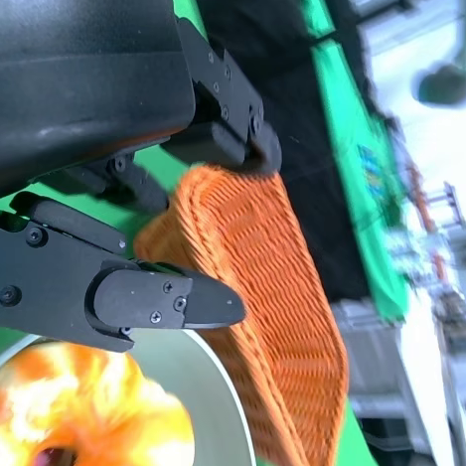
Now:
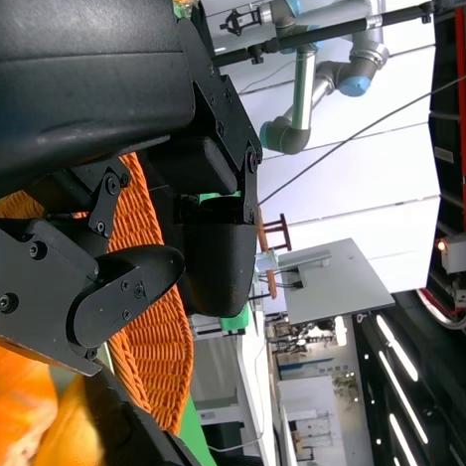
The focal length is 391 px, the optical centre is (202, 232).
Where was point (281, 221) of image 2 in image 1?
[449, 192]
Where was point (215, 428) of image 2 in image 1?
[376, 420]
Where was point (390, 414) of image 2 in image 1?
out of view
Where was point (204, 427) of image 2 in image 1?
[363, 420]
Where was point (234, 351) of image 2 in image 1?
[394, 342]
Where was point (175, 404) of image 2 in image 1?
[330, 431]
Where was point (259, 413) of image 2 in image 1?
[430, 411]
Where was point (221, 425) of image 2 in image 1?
[383, 418]
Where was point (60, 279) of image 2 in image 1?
on the gripper
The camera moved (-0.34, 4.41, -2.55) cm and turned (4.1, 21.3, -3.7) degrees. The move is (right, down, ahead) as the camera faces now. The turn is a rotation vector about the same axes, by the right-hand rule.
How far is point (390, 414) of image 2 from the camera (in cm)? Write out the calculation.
Same point in image 1: out of view, so can't triangulate
Depth by eye ~ 526.7 cm
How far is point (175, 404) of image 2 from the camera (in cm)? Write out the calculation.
Same point in image 1: (330, 431)
Lens distortion: small
With the camera's turn undone = (330, 431) rotated by (-4.1, -21.3, 3.7) degrees = (169, 461)
Shift in y = 461 - 404 = 57 px
Pixels from centre = 461 - 232 = 229 px
Depth = (focal length * move down - pixels from centre * move ahead) / shift = (391 * 4.41 - 229 * (-2.55)) / 57 = (1724.31 - (-583.95)) / 57 = 2308.26 / 57 = 40.5 cm
